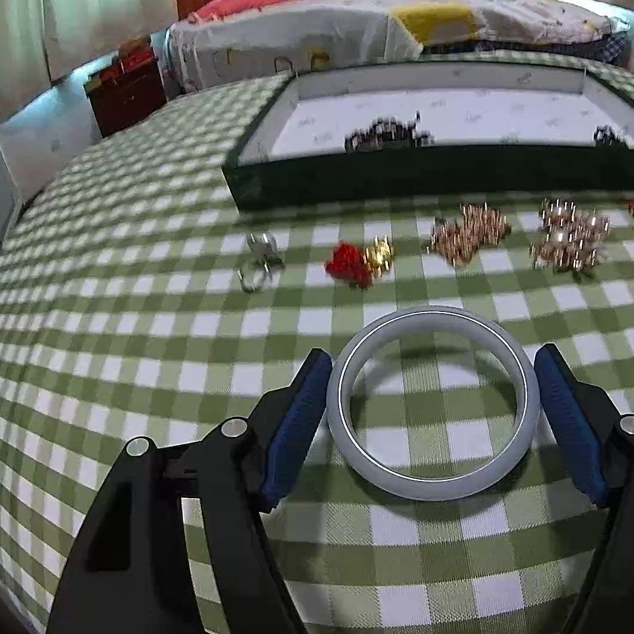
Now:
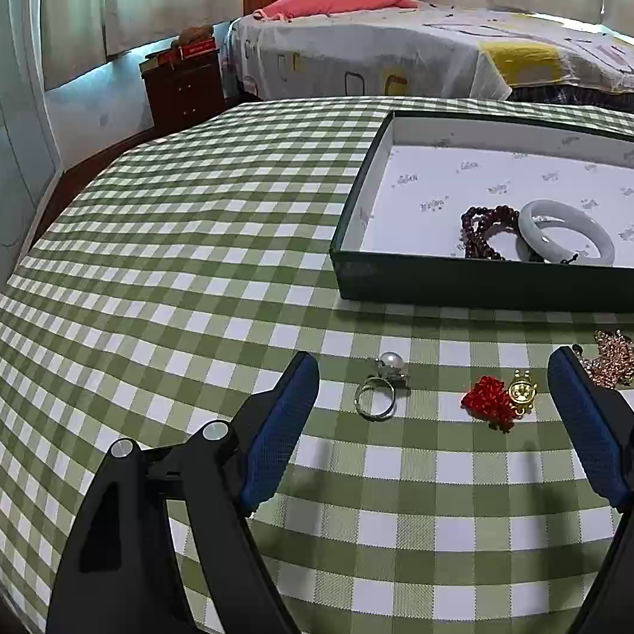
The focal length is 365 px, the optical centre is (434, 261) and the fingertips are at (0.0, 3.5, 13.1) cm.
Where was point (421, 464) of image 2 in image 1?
[286, 320]
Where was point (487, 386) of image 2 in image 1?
[345, 251]
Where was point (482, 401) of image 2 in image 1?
[341, 265]
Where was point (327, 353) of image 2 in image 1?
[224, 252]
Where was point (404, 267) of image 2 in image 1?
[278, 169]
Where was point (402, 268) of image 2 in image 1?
[281, 171]
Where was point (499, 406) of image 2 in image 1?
[356, 267]
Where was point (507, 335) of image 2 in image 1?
[373, 216]
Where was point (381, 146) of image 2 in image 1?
[283, 98]
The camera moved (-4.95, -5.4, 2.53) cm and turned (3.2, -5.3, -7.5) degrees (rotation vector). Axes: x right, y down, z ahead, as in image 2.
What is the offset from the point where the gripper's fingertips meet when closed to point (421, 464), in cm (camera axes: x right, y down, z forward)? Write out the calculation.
Same point in image 1: (286, 320)
Lens distortion: too large to triangulate
Estimated depth: about 13.0 cm
Right of the camera: about -0.5 cm
Down from the camera: about 8.1 cm
From the fingertips = (right, down, depth) - fingertips = (-0.5, 8.1, 13.0) - (0.0, 3.5, 13.1) = (-0.5, 4.6, -0.1) cm
Between the fingers? no
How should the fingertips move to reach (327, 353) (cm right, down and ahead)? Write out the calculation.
Same point in image 1: (224, 252)
Lens distortion: too large to triangulate
Estimated depth: about 16.7 cm
Right of the camera: about -5.2 cm
Down from the camera: about 4.4 cm
From the fingertips = (right, down, depth) - fingertips = (-5.2, 4.4, 16.7) - (0.0, 3.5, 13.1) = (-5.2, 0.9, 3.6) cm
Between the fingers? no
